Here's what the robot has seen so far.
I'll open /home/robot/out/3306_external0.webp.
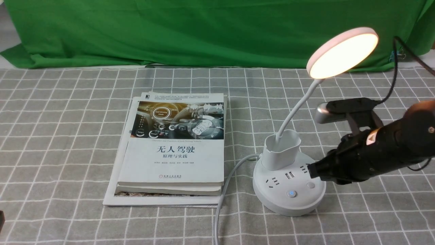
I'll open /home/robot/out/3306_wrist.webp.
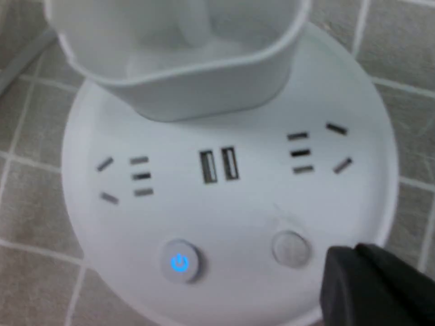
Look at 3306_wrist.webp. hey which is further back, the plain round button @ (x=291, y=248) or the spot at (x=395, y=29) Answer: Between the plain round button @ (x=291, y=248) and the spot at (x=395, y=29), the more distant from the lens is the spot at (x=395, y=29).
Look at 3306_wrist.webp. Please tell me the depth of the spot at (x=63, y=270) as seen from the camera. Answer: From where the picture was taken, the spot at (x=63, y=270) is about 0.191 metres away.
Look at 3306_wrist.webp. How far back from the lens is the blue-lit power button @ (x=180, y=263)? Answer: Seen from the camera, the blue-lit power button @ (x=180, y=263) lies at a depth of 0.155 metres.
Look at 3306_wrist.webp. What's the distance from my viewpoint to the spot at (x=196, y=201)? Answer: The distance from the camera to the spot at (x=196, y=201) is 0.158 metres.
